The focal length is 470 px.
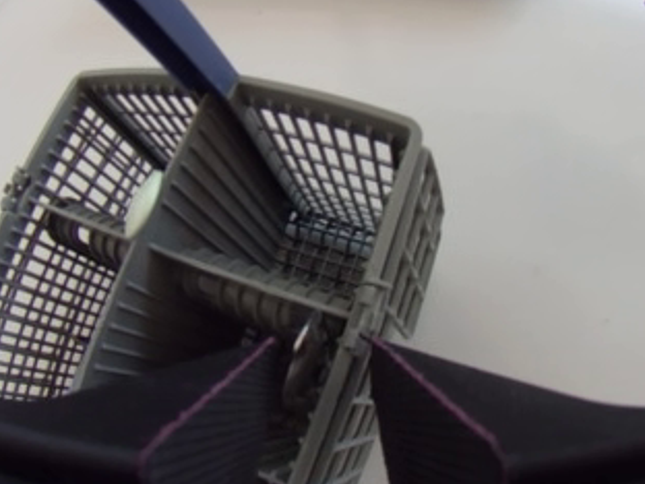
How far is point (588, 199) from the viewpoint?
229mm

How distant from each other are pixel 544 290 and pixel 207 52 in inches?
7.55

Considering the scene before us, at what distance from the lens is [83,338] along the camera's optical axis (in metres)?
0.21

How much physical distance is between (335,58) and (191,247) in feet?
0.62

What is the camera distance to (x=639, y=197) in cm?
22.2

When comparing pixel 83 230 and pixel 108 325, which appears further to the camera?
pixel 83 230

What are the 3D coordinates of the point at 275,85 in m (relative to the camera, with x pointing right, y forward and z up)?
(-0.015, 0.146, 0.051)

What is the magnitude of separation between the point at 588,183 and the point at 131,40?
0.36 meters

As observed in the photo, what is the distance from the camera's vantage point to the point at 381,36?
29.4cm

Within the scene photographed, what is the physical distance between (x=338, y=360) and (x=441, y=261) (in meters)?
0.14

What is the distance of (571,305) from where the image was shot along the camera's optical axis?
215mm

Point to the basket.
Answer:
[298, 160]

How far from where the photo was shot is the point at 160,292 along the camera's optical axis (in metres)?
0.15

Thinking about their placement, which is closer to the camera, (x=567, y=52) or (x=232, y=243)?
(x=232, y=243)

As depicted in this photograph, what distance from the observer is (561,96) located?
0.827 ft

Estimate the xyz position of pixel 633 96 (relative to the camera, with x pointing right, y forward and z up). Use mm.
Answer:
(199, 242, 92)

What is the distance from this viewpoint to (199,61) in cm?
13.3

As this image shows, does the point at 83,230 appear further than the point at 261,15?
No
